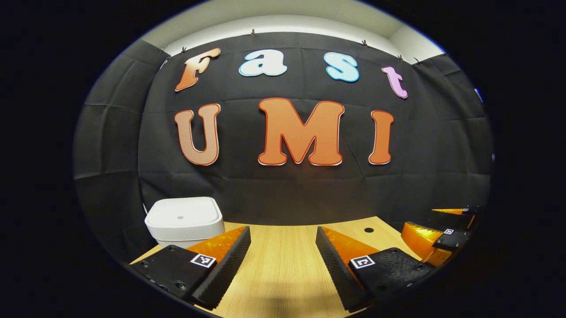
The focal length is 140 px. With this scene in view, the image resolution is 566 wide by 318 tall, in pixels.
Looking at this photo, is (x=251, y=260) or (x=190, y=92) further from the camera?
(x=190, y=92)

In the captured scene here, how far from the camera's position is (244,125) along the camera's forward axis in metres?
0.546

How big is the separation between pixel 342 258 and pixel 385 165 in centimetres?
67.9

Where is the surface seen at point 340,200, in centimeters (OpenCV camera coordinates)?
(28.3, 21.3, 61.9)

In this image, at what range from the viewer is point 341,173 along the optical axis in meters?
0.591

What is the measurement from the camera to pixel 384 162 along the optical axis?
540 mm

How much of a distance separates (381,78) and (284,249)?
1000 millimetres

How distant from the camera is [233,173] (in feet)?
1.923

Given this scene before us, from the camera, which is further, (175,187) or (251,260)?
(175,187)

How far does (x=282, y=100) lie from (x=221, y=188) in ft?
1.668

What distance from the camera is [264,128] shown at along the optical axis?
0.548 m

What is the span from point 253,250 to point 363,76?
100.6 centimetres

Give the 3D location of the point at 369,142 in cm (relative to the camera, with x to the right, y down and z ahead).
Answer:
(38.8, -9.4, 54.2)

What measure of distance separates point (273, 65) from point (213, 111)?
34.9cm

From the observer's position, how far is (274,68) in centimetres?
48.6

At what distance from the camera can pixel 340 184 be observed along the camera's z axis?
1.978 feet

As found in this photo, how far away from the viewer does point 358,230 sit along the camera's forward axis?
54.7 cm

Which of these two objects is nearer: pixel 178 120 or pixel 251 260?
pixel 251 260

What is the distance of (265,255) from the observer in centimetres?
43.1

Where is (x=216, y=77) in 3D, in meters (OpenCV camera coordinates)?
(-0.305, -0.438, 0.493)

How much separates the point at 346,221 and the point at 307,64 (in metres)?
0.909
